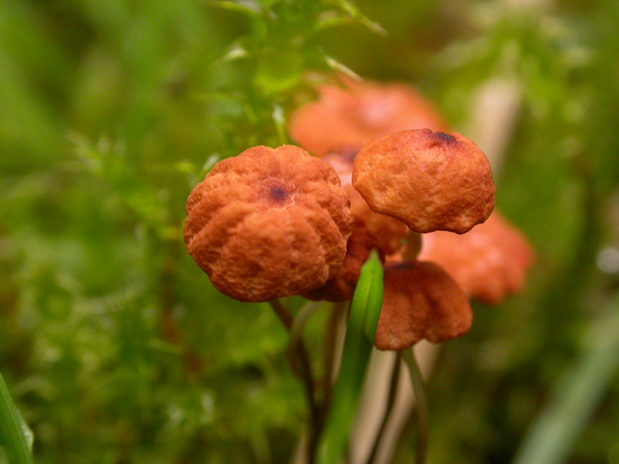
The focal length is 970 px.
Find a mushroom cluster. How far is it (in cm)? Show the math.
Position in the image: (362, 214)
Edge pixels: (191, 193), (523, 238)
Apparent size = sqrt((523 - 191)**2 + (238 - 193)**2) = 335 px
Actual size ~ 2.0 cm
Depth = focal length * actual size / apparent size = 970 * 2.0 / 335 = 5.8 cm
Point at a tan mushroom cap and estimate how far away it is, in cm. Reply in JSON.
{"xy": [269, 223], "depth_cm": 5.5}
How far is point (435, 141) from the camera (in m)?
0.057
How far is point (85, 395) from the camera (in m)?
0.087
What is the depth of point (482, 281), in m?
0.079
